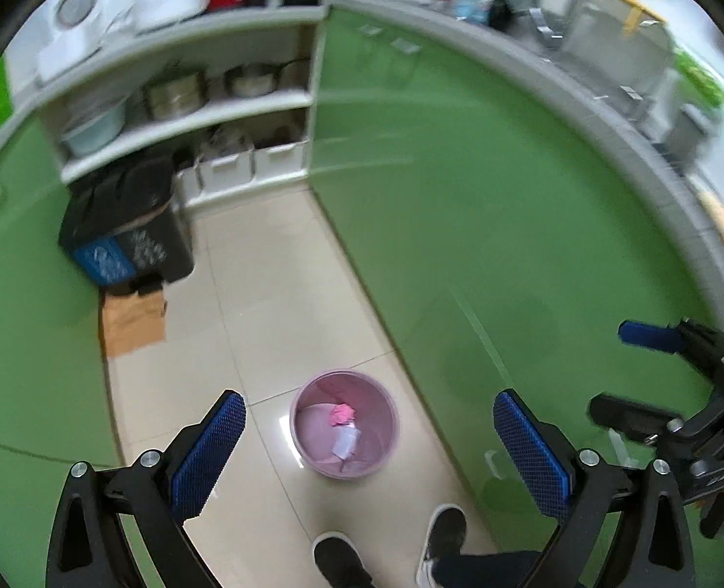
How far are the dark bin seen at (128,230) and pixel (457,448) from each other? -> 105.6 centimetres
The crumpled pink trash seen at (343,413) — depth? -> 67.4 centimetres
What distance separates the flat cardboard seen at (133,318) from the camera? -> 79.2 centimetres
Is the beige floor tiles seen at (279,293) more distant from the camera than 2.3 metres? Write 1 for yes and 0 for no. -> 0
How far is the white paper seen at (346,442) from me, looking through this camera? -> 63.4 centimetres
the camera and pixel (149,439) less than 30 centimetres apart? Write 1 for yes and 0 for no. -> 0
